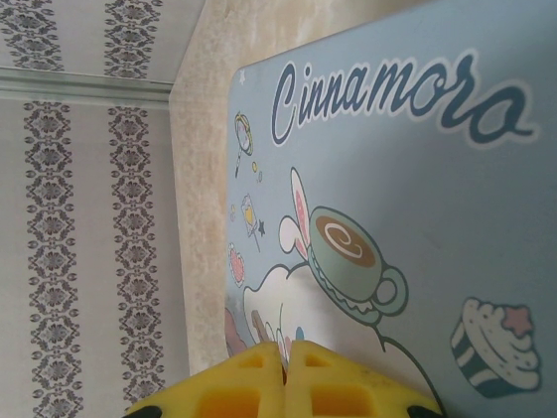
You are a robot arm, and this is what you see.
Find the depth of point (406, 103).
7.6cm
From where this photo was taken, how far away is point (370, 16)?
19.3cm
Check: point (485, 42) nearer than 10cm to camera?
Yes
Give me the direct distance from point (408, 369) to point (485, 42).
6.2cm
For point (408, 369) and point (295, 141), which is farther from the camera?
Point (295, 141)
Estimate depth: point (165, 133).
76.1cm
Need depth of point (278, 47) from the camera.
28.9cm
